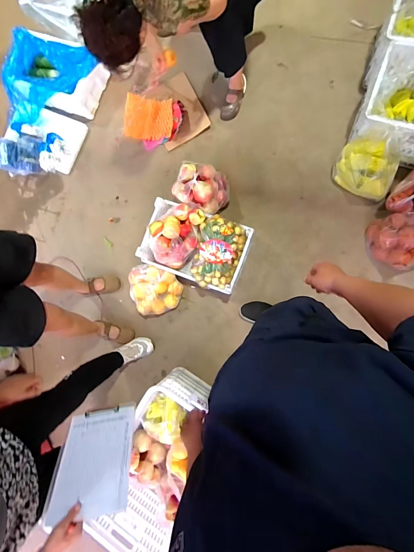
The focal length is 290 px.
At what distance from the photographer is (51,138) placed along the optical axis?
1.536 meters

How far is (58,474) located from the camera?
803mm

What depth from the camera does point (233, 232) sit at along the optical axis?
1.303m

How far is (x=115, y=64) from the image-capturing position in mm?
986

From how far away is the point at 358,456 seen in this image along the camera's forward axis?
198mm

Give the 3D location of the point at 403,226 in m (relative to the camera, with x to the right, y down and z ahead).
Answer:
(0.802, -0.201, 1.187)

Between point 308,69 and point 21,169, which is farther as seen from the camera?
point 21,169

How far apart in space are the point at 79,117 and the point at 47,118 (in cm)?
17.8

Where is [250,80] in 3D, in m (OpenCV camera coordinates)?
(0.216, -0.973, 1.445)

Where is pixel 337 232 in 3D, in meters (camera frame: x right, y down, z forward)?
(0.625, -0.208, 1.389)

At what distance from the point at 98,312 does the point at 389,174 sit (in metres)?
1.568

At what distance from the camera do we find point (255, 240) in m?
1.436

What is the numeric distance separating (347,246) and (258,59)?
102.8 cm

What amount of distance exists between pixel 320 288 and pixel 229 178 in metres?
0.959

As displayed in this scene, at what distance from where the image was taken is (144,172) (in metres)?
1.515

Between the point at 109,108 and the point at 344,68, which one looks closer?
the point at 344,68

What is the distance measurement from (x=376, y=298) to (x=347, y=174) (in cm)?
100.4

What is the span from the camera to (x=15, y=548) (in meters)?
0.722

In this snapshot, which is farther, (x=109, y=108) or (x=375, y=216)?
(x=109, y=108)

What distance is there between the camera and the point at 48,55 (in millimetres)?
1510

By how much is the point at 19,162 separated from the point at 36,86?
0.385 meters
